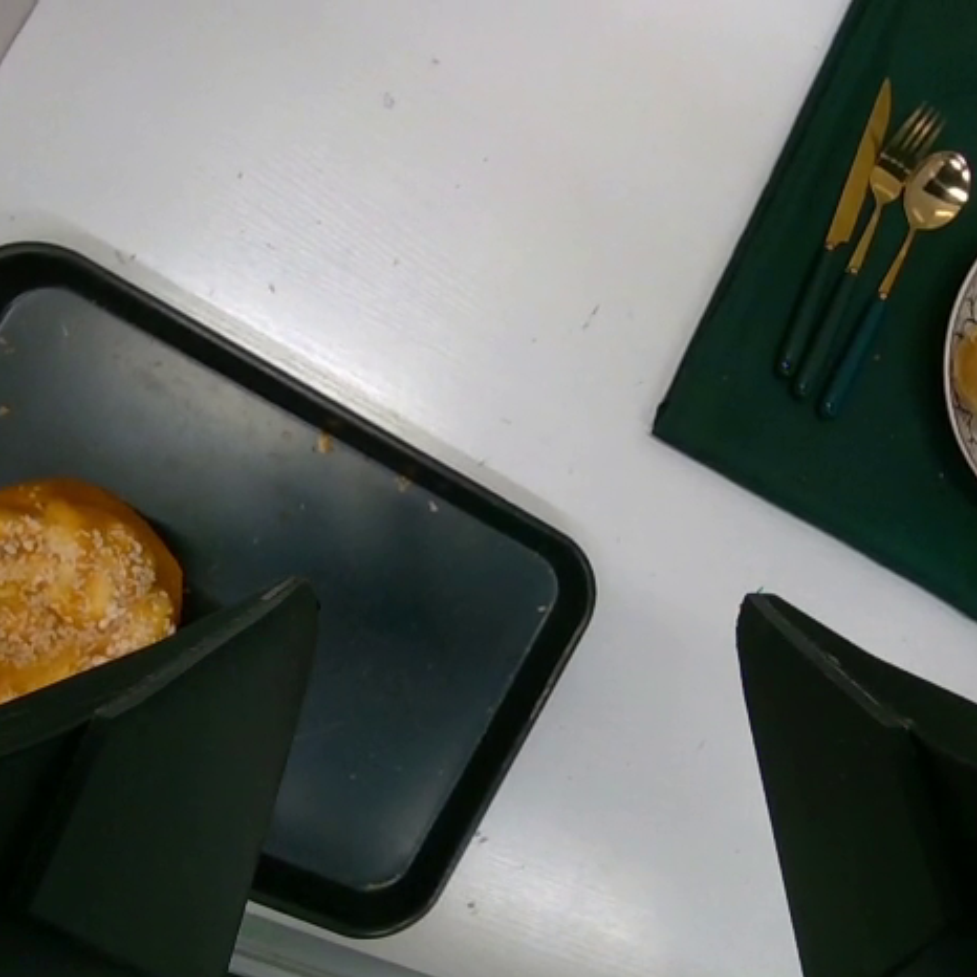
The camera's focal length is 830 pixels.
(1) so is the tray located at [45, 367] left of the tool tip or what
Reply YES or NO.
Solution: YES.
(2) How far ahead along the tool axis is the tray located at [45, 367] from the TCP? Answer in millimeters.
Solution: 216 millimeters ahead.
